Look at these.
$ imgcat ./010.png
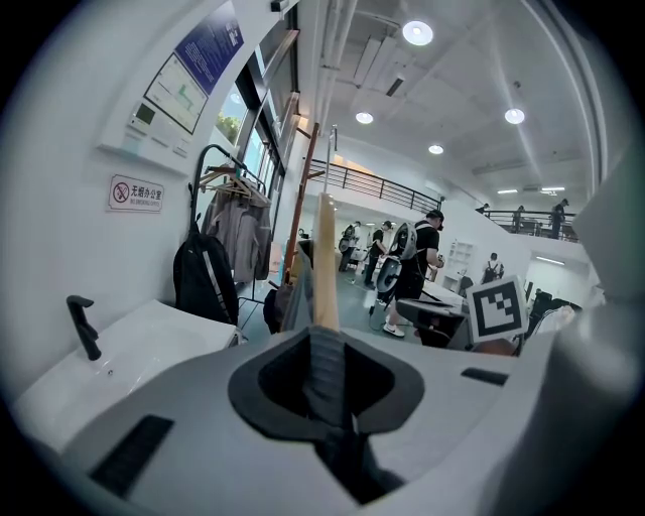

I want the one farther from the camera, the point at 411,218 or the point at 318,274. The point at 411,218
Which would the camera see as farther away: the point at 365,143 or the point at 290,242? The point at 365,143
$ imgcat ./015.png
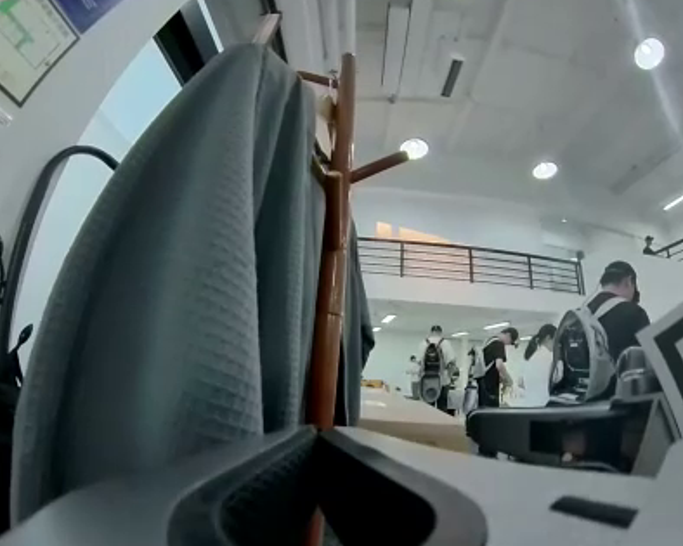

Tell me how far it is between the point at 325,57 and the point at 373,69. 0.90 meters
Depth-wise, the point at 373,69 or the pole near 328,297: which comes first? The pole near 328,297
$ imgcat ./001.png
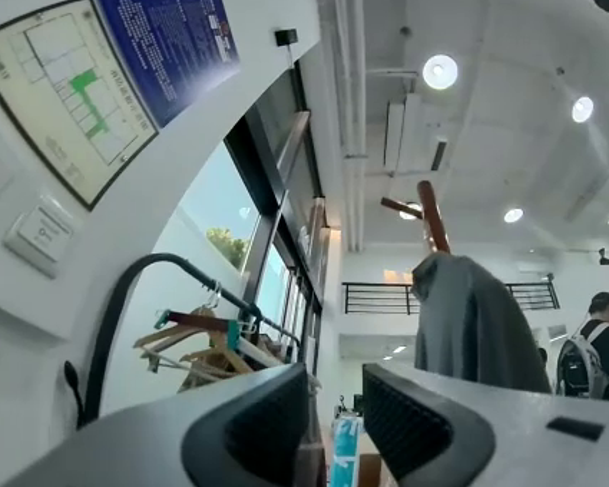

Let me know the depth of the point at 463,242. 5.05 meters
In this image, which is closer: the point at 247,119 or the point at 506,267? The point at 247,119
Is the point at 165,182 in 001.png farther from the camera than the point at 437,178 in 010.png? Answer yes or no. No
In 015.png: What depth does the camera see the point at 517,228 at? 5.42 meters
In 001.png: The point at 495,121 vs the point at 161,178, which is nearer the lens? The point at 161,178
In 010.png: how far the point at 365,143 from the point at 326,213 6.68 meters
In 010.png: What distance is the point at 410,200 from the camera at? 5.45 meters
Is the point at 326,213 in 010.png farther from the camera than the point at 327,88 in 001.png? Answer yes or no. No
